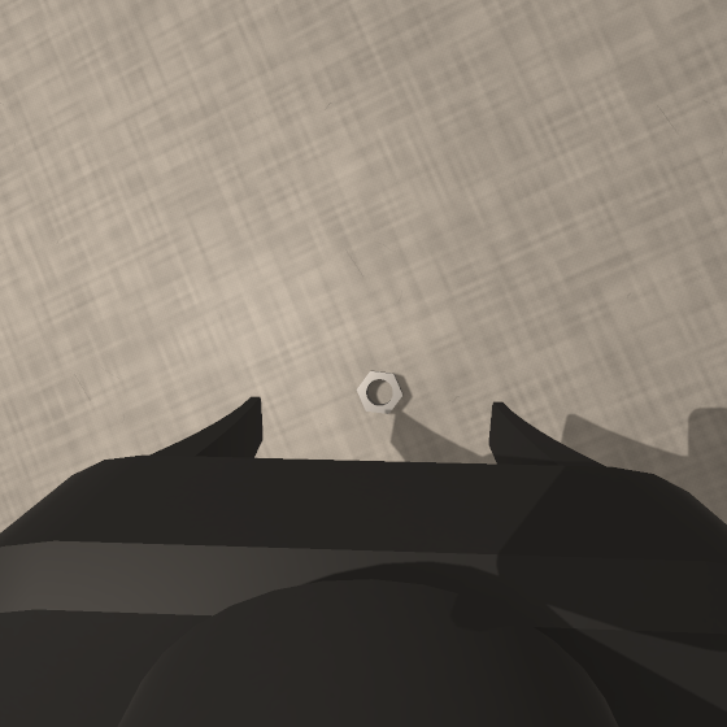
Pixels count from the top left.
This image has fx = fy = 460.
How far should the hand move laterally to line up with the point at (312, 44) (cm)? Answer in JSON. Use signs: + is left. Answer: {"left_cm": 3.4}
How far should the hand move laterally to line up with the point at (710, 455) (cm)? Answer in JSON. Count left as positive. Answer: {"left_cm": -15.4}
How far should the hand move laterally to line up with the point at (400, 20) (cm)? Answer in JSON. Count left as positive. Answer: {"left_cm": -1.0}
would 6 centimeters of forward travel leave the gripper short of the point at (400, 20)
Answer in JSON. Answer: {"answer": true}
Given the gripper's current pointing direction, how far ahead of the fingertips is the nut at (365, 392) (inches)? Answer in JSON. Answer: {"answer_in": 2.9}
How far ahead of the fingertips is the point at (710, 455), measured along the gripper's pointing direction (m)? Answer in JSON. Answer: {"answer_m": 0.063}
